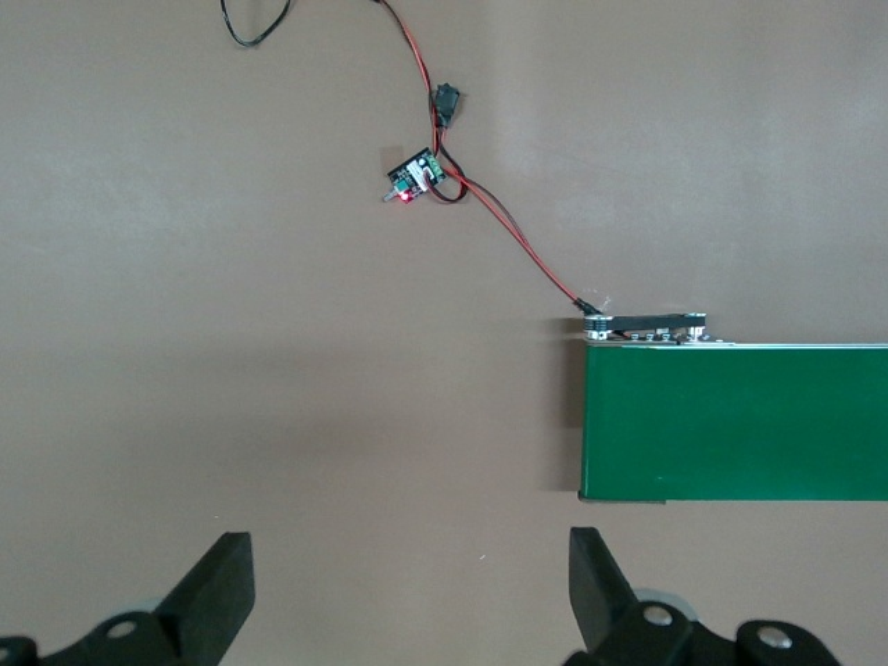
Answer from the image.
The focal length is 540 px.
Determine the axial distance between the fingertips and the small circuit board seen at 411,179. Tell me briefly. 39.0 centimeters forward.
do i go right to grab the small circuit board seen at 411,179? nope
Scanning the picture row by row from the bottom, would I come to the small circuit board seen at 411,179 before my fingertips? Nope.
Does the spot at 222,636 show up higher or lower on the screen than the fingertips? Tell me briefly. The spot at 222,636 is lower in the picture.
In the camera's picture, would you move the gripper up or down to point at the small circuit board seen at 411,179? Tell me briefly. Up.
